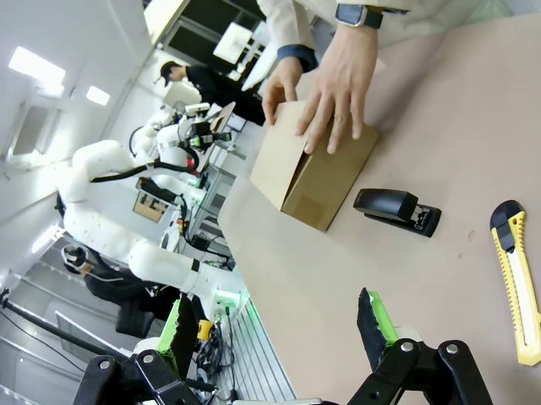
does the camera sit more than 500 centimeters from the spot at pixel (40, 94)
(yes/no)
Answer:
No.
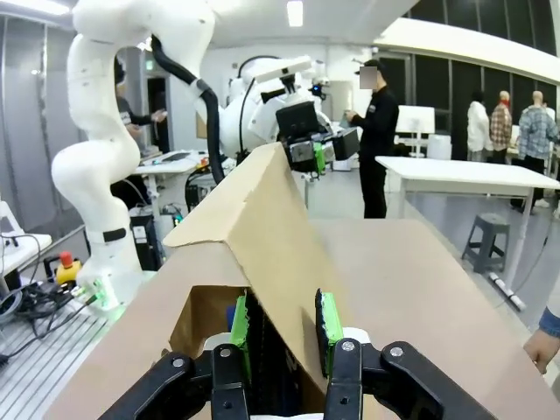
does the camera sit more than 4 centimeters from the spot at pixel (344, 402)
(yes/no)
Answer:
Yes.
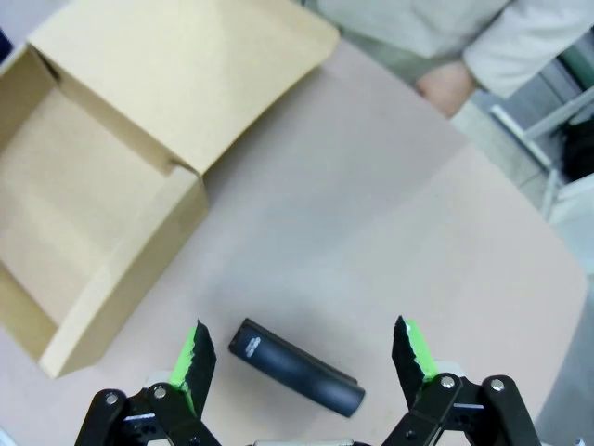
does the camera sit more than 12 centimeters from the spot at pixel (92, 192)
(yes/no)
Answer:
Yes.
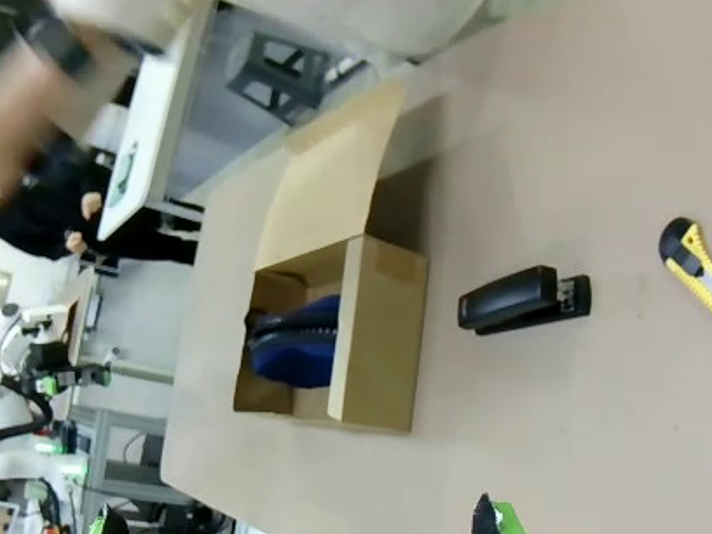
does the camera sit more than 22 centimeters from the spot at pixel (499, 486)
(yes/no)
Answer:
Yes.
